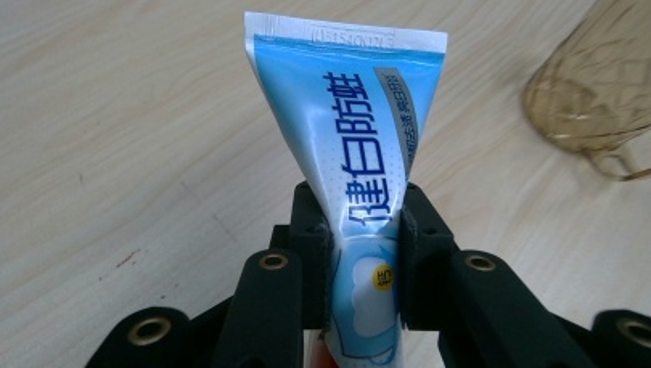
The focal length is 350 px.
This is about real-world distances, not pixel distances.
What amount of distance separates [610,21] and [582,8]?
0.163 meters

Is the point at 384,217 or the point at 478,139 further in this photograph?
the point at 478,139

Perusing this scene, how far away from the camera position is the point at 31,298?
6.05 inches

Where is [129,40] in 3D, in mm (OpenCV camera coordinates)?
(-126, -92, 222)

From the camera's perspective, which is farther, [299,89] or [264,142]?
[264,142]

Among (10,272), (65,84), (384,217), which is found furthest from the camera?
(65,84)

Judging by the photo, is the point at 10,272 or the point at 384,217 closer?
the point at 384,217

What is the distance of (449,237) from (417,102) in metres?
0.038

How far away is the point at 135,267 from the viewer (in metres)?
0.165

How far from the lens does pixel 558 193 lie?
0.215 metres

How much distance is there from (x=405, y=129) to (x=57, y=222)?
0.174 m

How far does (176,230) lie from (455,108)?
18.8 centimetres

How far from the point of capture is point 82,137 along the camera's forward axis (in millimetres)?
190

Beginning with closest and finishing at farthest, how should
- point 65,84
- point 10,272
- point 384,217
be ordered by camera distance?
point 384,217, point 10,272, point 65,84

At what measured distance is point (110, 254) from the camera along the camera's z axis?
166 mm

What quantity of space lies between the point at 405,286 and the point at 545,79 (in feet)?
0.672

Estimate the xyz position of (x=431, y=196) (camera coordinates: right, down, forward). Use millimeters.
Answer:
(61, 7, 202)

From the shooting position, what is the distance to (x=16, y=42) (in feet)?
0.692

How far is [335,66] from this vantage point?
0.093 m

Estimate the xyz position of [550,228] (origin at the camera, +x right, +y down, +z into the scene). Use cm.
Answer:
(13.2, 2.6, 20.3)

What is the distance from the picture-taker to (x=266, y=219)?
0.183 m

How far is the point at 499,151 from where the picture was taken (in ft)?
0.730

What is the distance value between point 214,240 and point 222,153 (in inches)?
1.98
